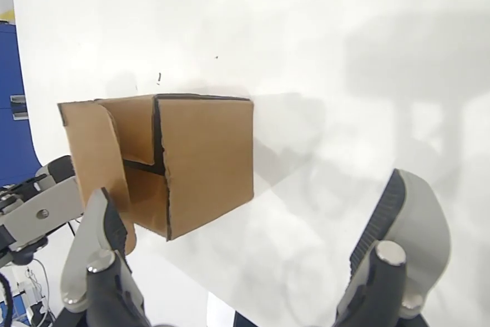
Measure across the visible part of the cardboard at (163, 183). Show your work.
Actual size ≈ 8.3 cm
Edge pixels: (155, 95), (168, 239)
Size in pixels = sqrt((168 - 155)^2 + (239 - 95)^2) = 145 px
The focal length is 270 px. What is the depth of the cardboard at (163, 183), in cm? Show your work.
Depth = focal length * actual size / size in pixels = 270 * 8.3 / 145 = 15.5 cm
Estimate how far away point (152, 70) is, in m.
0.266
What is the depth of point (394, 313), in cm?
6.1
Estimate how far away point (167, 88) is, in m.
0.257
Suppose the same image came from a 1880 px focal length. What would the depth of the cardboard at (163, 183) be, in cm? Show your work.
Depth = focal length * actual size / size in pixels = 1880 * 8.3 / 145 = 107.6 cm
